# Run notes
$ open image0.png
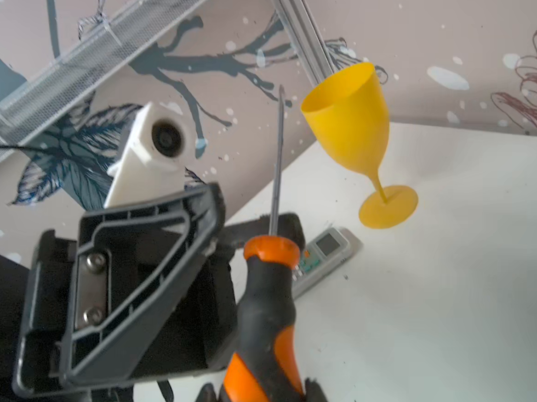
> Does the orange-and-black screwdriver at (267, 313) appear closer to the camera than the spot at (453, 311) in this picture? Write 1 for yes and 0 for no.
1
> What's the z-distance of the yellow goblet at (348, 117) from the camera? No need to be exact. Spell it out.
Three hundred ten millimetres
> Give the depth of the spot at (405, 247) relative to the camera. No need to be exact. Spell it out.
Three hundred fifty millimetres
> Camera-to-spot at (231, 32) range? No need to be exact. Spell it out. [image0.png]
Six hundred fourteen millimetres
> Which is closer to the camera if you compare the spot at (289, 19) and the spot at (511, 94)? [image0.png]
The spot at (511, 94)
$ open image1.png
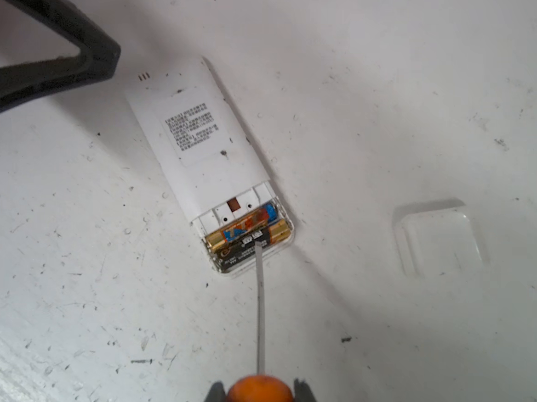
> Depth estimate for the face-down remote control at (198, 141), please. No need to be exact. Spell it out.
One hundred eighty millimetres
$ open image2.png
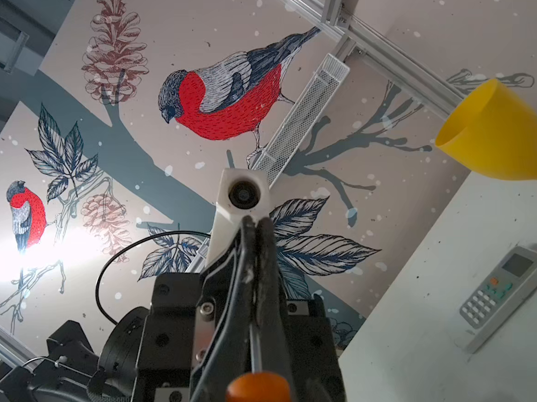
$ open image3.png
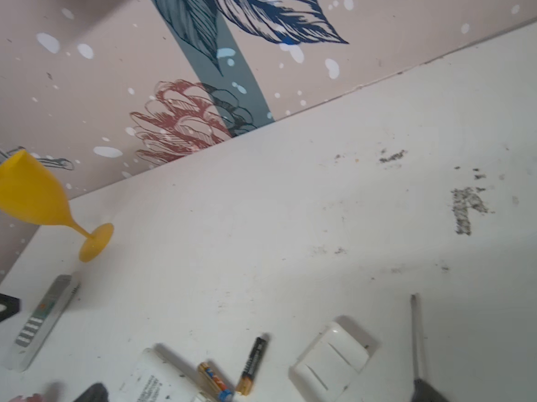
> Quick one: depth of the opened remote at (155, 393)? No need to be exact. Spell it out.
Two hundred sixty-one millimetres
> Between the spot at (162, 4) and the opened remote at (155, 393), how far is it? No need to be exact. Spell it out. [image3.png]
Four hundred fifty-seven millimetres
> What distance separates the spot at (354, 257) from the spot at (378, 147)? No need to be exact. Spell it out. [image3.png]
One hundred thirty-five millimetres
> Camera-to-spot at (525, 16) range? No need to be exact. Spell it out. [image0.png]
Three hundred forty-eight millimetres
